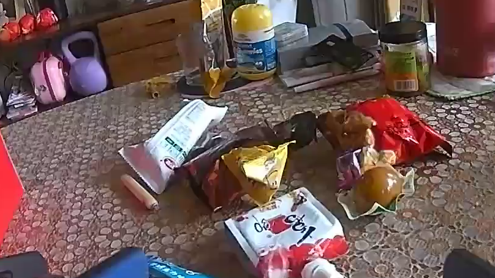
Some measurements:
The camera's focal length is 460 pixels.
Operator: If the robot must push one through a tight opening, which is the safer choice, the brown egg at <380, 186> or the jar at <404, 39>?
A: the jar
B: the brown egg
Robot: B
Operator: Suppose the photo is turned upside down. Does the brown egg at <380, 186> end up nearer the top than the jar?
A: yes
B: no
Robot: A
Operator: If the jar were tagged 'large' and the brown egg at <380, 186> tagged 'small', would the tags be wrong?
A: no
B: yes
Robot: A
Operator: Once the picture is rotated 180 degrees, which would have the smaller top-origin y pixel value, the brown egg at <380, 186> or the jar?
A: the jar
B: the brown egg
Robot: B
